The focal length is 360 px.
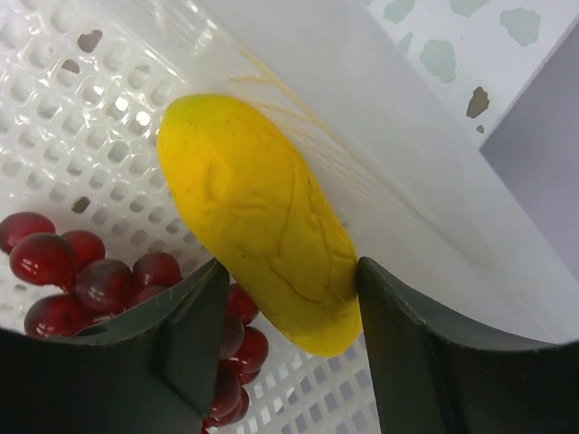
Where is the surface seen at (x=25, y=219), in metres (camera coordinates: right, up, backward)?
(-0.109, 0.001, -0.142)

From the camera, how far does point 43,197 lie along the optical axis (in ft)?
0.51

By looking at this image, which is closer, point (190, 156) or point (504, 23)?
point (190, 156)

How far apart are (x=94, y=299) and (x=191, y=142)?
0.07m

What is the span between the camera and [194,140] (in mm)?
113

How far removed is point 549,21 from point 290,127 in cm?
11.9

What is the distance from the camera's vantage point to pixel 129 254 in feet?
0.58

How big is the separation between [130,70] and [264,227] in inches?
3.17

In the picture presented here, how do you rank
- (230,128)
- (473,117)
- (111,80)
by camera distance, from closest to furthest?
(230,128) → (111,80) → (473,117)

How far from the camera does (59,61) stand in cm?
12.8

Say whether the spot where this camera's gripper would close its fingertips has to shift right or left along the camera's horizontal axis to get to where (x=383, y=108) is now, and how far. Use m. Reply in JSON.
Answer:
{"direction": "right", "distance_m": 0.040}

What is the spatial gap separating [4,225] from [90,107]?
2.29 inches

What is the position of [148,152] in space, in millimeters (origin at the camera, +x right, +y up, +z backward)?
(-63, 30, -151)

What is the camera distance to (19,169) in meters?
0.15

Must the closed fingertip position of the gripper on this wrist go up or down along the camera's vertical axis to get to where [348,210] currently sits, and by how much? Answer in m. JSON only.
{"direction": "up", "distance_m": 0.024}

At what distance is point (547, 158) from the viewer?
0.645 ft

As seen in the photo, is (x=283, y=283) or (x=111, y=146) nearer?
(x=283, y=283)

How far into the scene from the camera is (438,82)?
15.6 centimetres

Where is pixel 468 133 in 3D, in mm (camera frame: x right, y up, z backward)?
(83, 43, -172)

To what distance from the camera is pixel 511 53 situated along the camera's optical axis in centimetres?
15.4

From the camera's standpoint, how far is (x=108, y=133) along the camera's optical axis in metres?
0.14

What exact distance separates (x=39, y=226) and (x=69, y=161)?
0.096 feet

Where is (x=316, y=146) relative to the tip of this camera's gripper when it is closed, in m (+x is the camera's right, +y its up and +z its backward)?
(0.010, 0.053, -0.012)

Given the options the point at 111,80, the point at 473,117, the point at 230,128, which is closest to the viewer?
the point at 230,128

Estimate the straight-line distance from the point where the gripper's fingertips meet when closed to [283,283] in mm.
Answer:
27

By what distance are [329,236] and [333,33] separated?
81 mm

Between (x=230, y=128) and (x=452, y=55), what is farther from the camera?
(x=452, y=55)
